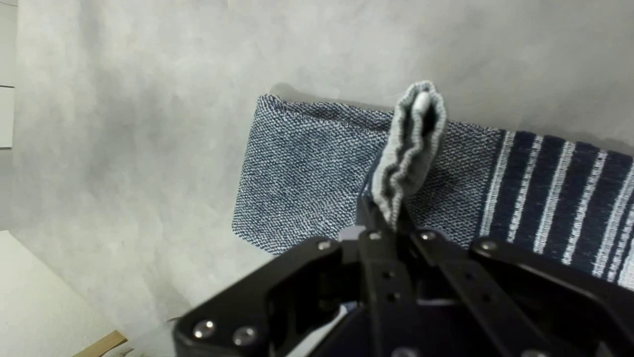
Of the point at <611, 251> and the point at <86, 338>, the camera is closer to the point at <611, 251>.
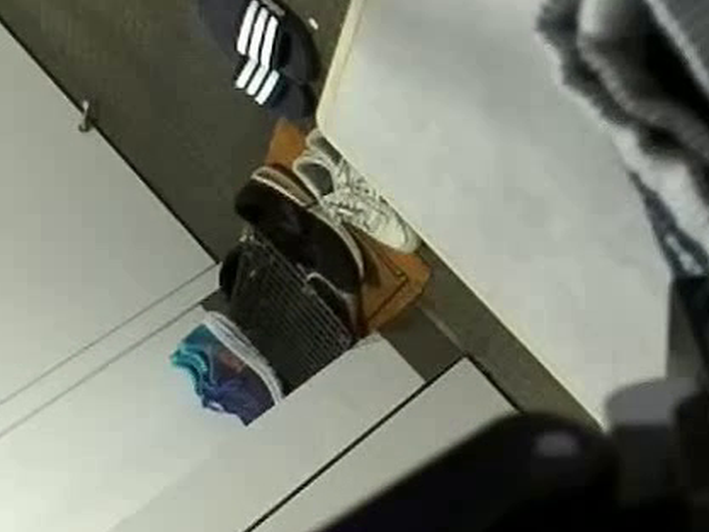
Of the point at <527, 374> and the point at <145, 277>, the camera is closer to the point at <527, 374>.
